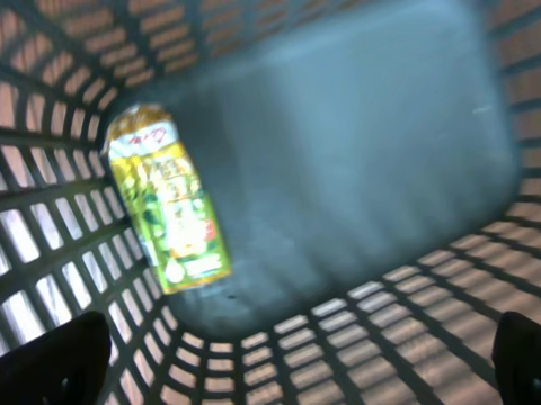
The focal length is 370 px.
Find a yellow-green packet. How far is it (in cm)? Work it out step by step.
Location: (140, 133)
Edges: (128, 109), (200, 283)
Size in pixels = √((200 - 128)² + (283 - 109)²) = 188 px
Physical size ≈ 15.5 cm
Distance = focal length × physical size / size in pixels = 370 × 15.5 / 188 = 30.5 cm
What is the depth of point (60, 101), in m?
0.236
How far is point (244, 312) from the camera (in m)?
0.328
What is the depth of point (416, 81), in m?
0.337
